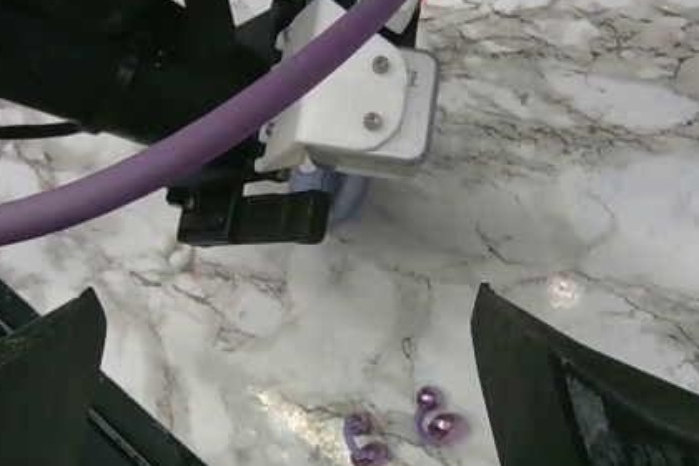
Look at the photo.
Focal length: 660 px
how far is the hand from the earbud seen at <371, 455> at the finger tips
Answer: around 0.211 metres
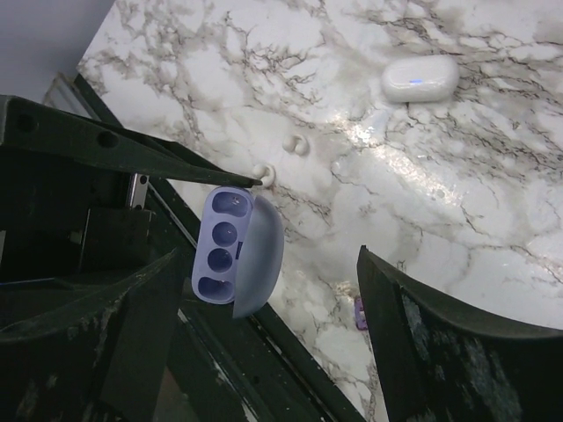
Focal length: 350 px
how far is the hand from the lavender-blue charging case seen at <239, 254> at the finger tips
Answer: around 0.023 metres
